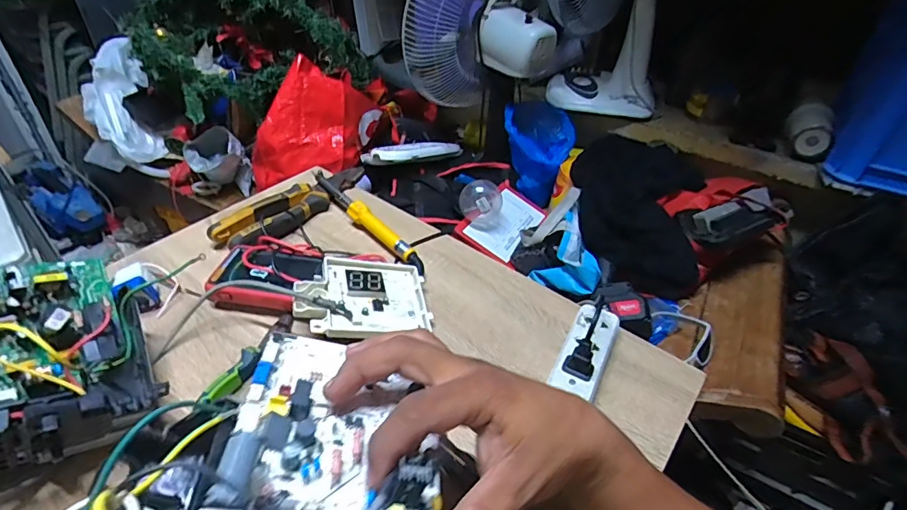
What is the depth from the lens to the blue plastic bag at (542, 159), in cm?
122.5
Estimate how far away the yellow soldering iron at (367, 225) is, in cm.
62.4
